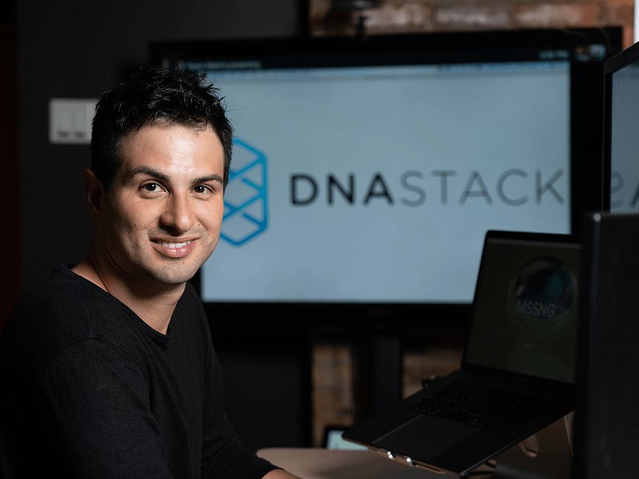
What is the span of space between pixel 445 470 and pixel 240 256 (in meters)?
1.33

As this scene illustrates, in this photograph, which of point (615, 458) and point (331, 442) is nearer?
point (615, 458)

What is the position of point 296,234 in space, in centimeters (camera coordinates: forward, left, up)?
(210, 9, 2)

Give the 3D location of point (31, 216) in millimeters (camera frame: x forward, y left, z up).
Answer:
(2248, 1137, 91)

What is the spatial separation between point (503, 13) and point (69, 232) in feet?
6.13

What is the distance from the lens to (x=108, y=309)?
927 mm

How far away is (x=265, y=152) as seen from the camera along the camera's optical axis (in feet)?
6.83

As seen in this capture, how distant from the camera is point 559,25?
7.08ft

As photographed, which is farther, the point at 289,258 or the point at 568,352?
the point at 289,258

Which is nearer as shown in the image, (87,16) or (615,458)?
(615,458)

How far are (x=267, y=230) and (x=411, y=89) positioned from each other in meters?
0.72

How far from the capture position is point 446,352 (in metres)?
2.29

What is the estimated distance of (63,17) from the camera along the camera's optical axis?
7.31 ft

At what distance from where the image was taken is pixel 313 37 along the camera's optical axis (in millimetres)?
2029

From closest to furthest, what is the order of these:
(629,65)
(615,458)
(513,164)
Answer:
1. (615,458)
2. (629,65)
3. (513,164)

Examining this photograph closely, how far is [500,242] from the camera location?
3.96 ft

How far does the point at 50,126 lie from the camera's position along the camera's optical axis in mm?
2234

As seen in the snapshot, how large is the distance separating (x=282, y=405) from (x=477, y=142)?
1.29 m

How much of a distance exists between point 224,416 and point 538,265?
769mm

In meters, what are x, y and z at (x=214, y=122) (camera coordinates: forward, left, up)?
(1.05, 0.19, 0.21)

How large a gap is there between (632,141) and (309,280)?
1331 millimetres

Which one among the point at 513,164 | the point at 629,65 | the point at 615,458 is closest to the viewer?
the point at 615,458

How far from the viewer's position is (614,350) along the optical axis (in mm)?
527
